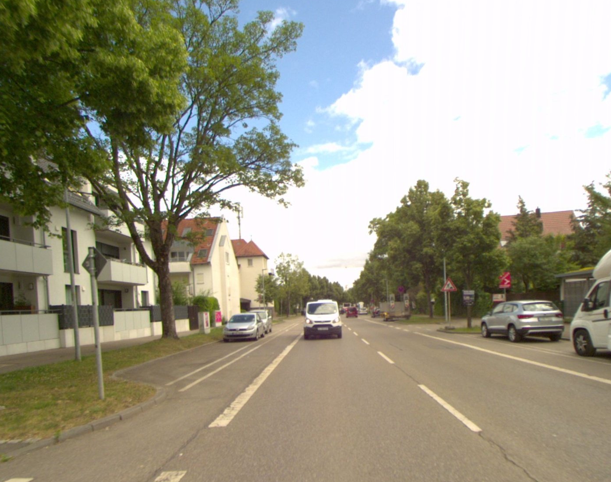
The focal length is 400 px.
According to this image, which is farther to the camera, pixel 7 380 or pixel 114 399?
pixel 7 380

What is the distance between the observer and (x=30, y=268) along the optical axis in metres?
16.7

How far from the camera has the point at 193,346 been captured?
16.6 m

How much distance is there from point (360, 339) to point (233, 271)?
32.3m

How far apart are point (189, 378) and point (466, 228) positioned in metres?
16.0

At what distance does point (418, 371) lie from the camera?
9444mm

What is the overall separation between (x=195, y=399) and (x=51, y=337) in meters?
13.2

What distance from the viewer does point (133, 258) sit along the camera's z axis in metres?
26.8

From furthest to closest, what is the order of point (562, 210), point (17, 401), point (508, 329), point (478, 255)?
point (562, 210)
point (478, 255)
point (508, 329)
point (17, 401)

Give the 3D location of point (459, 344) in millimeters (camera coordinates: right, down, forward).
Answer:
(6276, 4210, 15496)

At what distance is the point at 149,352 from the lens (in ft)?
46.9

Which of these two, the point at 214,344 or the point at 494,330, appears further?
the point at 214,344

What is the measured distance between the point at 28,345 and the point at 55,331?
66.0 inches

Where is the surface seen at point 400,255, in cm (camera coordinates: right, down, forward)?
(819, 135, 3429)

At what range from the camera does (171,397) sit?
7.67m

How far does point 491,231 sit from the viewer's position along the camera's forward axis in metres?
20.5

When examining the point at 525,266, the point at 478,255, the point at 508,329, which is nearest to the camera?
the point at 508,329

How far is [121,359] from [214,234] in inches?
1306

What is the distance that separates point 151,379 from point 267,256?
60.9 metres

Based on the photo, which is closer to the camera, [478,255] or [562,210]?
[478,255]

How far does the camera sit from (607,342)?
30.3 feet

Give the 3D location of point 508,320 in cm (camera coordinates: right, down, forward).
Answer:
(783, 304, 1471)

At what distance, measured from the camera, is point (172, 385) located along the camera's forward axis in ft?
29.1
